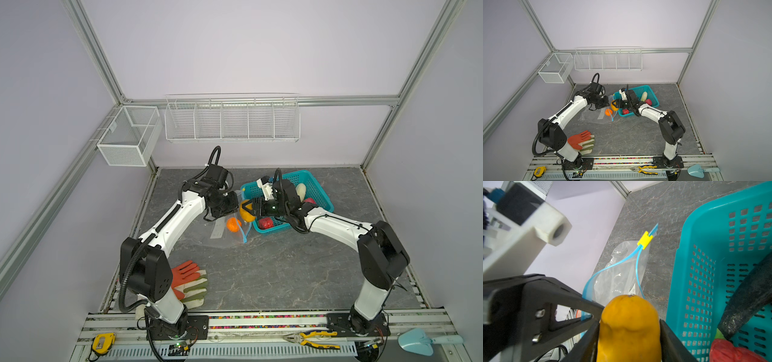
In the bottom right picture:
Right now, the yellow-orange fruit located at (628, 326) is 0.9 inches from the gripper tips.
